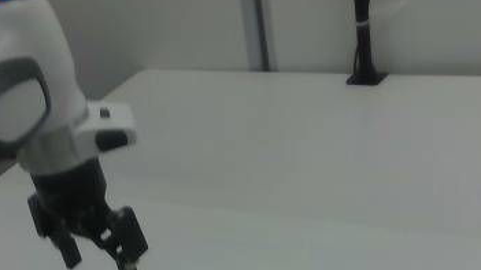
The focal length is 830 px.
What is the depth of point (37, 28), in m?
0.768
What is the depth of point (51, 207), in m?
0.886
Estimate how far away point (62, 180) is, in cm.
85.9
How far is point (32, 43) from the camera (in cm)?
76.7
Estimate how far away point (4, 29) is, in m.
0.749
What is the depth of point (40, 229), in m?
0.978
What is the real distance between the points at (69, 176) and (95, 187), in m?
0.035
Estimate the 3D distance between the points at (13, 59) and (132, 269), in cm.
28.3
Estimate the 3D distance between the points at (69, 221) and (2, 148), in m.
0.194
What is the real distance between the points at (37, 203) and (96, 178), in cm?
10.2
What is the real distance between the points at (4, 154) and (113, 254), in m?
0.205
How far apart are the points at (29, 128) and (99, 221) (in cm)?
16.7
